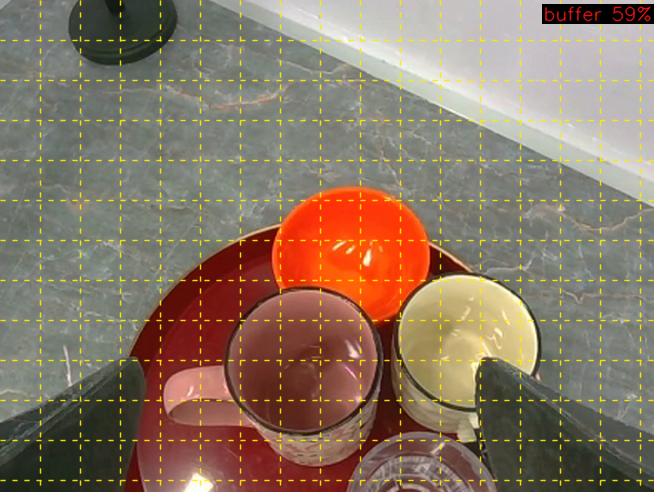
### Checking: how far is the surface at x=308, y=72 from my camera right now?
~58.7 centimetres

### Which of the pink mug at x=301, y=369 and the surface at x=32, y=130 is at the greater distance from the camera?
the surface at x=32, y=130

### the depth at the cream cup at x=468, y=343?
~41.8 centimetres

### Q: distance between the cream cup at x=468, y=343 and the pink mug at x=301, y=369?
~12.1 centimetres

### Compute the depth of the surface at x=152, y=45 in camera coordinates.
~60.6 centimetres

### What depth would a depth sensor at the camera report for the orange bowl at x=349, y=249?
~44.8 centimetres

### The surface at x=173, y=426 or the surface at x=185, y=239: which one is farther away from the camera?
the surface at x=185, y=239

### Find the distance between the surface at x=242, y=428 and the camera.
~41.7 centimetres

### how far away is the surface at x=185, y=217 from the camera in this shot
~51.4 centimetres

